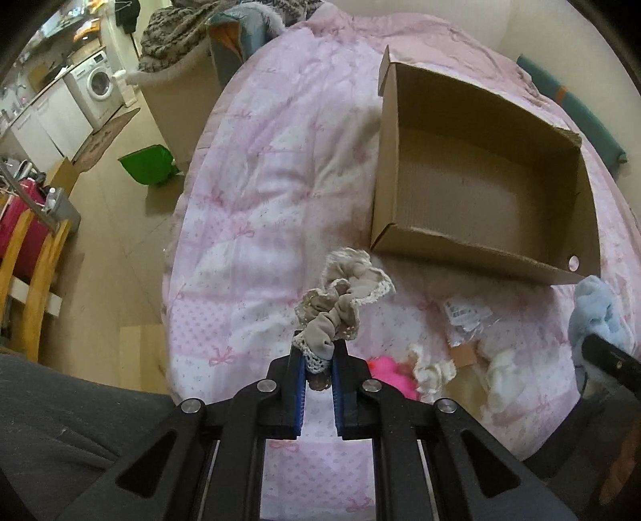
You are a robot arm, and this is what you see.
Q1. Need the closer of point (380, 209) and point (200, 187) to the camera.
A1. point (380, 209)

Q2. Give me the range from the camera to point (463, 297). Report lengths in centimeters. Number only.
A2. 21.2

Q3. What depth would a depth sensor at the camera report for point (335, 186) in centimeters? Number only.
A3. 27.4

Q4. depth of point (278, 252)
Report lengths in centimeters. Number only.
A4. 23.4

Q5. Point (522, 346) is how far from the camera in centimeters? Number only.
A5. 19.3

Q6. Find the depth of point (514, 359). Report lengths in centimeters. Number only.
A6. 18.8

